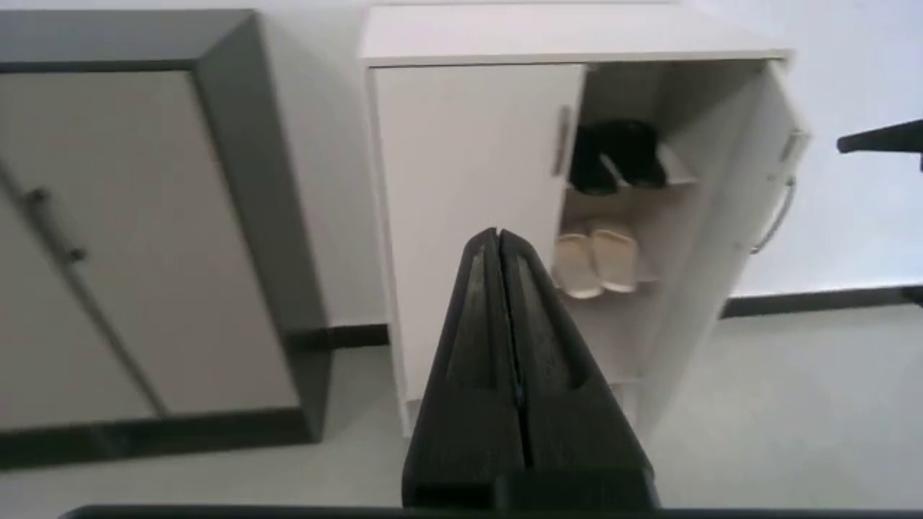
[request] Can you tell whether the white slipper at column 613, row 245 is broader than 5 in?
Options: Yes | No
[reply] No
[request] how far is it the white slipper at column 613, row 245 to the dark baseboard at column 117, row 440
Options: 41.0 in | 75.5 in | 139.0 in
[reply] 41.0 in
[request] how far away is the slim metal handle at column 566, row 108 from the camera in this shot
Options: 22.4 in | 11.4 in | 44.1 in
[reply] 22.4 in
